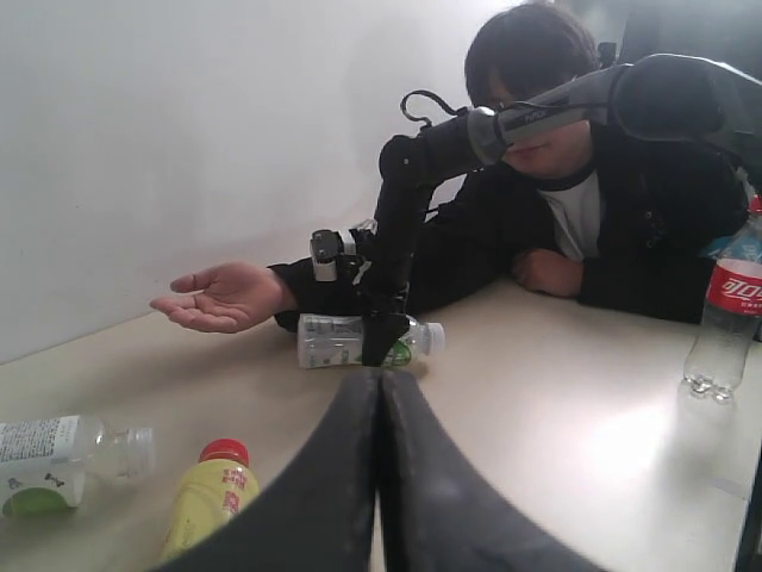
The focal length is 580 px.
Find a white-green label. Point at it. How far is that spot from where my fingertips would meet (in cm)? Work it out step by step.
Where the fingertips would meet: pixel (386, 415), depth ≈ 12.0 cm
White-green label: pixel (38, 477), depth ≈ 44.8 cm
Ahead = object depth - fingertip depth = 44.8 - 12.0 = 32.8 cm
Right of the fingertips ≈ -25.9 cm
Down from the fingertips ≈ 13.3 cm
Total distance = sqrt(ahead^2 + right^2 + down^2) = sqrt(32.8^2 + (-25.9)^2 + 13.3^2) = 43.9 cm
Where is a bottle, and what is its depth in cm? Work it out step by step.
Pixel: (49, 455)
Edge pixels: (70, 416), (79, 503)
Apparent span = sqrt((79 - 70)^2 + (503 - 416)^2) = 87 px
Actual span ≈ 6.9 cm
Depth = focal length * actual span / apparent span = 580 * 6.9 / 87 = 46.0 cm
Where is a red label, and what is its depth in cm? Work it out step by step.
Pixel: (736, 292)
Edge pixels: (731, 312), (742, 275)
Apparent span = sqrt((742 - 731)^2 + (312 - 275)^2) = 39 px
Actual span ≈ 4.1 cm
Depth = focal length * actual span / apparent span = 580 * 4.1 / 39 = 61.0 cm
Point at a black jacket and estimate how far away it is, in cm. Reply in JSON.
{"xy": [673, 196], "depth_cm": 87.9}
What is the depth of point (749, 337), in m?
0.658
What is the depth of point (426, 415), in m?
0.095
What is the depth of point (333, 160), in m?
1.022
